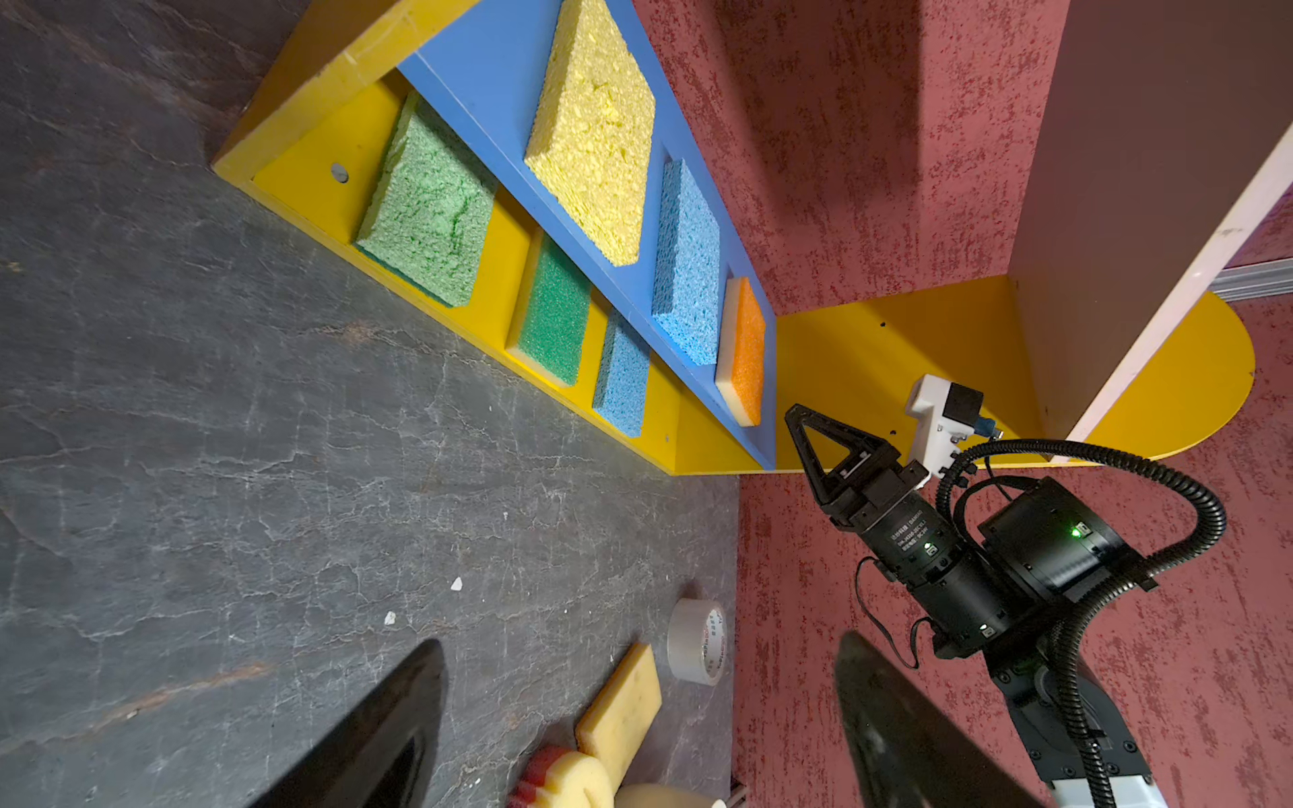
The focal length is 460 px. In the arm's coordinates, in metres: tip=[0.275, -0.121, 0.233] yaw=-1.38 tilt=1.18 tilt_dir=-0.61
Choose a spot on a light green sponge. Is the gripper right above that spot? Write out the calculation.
Light green sponge: pixel (424, 225)
Spot straight below the gripper: (195, 588)
Error right in the picture ≈ 0.064 m
Error up in the picture ≈ 0.193 m
Picture right, in the arm's axes = (cos(yaw), sin(yaw)) = (cos(-1.38), sin(-1.38)) = (0.190, -0.982)
Picture up, in the arm's axes = (-sin(yaw), cos(yaw)) = (0.982, 0.190)
Move = error right · picture right + error up · picture up = 0.064 · (0.190, -0.982) + 0.193 · (0.982, 0.190) = (0.202, -0.026) m
Goal = tip + move = (0.275, -0.121) + (0.202, -0.026) = (0.477, -0.147) m
Length of the move = √(0.202² + (-0.026)²) = 0.204 m
Lined up (within 0.02 m)? 0.204 ≥ 0.02, so no
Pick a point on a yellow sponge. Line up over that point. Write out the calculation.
Yellow sponge: pixel (590, 136)
Spot straight below the gripper: (195, 588)
Error right in the picture ≈ 0.063 m
Error up in the picture ≈ 0.198 m
Picture right, in the arm's axes = (cos(yaw), sin(yaw)) = (cos(-1.38), sin(-1.38)) = (0.190, -0.982)
Picture up, in the arm's axes = (-sin(yaw), cos(yaw)) = (0.982, 0.190)
Move = error right · picture right + error up · picture up = 0.063 · (0.190, -0.982) + 0.198 · (0.982, 0.190) = (0.206, -0.024) m
Goal = tip + move = (0.275, -0.121) + (0.206, -0.024) = (0.481, -0.145) m
Length of the move = √(0.206² + (-0.024)²) = 0.207 m
Lined up before moving (within 0.02 m)? 0.207 ≥ 0.02, so no
